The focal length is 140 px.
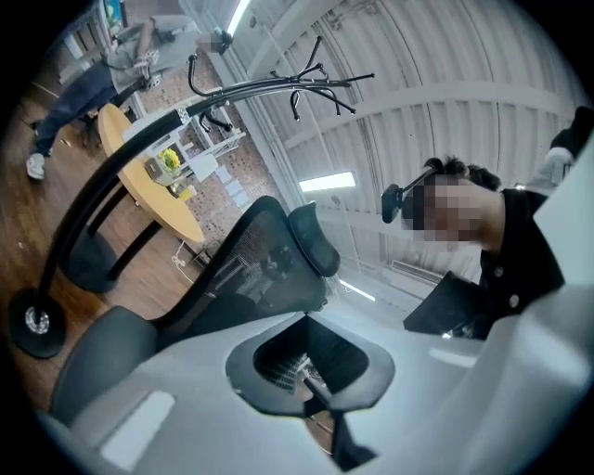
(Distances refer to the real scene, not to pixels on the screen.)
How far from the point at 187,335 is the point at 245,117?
296.5cm

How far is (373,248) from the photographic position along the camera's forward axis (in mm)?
2434

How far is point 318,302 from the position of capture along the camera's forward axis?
576mm

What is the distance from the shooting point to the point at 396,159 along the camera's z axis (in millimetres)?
1305

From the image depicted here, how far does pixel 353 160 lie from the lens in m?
1.729

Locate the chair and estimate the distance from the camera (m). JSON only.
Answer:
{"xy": [270, 264], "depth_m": 0.408}

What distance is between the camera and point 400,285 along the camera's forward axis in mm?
2159

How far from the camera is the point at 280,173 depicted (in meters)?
2.497

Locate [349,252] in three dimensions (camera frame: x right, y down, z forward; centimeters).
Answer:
(107.0, 30.5, 292.3)

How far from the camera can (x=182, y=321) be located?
22.4 centimetres

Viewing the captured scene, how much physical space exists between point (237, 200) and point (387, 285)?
3.263 metres

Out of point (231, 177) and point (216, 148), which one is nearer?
point (216, 148)

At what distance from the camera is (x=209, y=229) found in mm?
2048

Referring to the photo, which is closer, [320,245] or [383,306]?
[320,245]

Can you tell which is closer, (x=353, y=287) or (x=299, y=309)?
(x=299, y=309)

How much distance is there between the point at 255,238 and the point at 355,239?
8.513 feet

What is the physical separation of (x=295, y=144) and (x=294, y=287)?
2261 millimetres

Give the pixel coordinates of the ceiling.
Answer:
[445, 112]

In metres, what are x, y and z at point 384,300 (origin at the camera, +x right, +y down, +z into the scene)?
(1.968, 1.428, 2.816)
